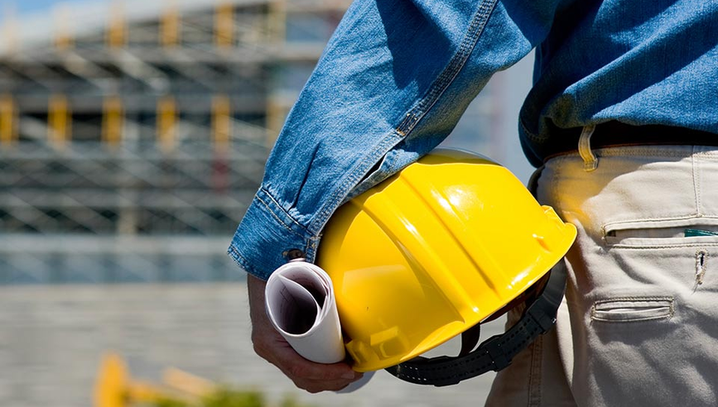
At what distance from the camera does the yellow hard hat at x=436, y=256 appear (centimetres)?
That's 143.6 centimetres.
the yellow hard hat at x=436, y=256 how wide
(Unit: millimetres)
237 millimetres wide.
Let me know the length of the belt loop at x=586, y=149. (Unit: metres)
Maybe 0.050 metres.
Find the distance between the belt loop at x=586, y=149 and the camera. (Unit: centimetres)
I'd estimate 150.8 centimetres.
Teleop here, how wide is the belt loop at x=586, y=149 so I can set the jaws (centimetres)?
1.3 centimetres or so.
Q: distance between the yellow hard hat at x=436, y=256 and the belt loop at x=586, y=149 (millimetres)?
Looks like 217 millimetres.
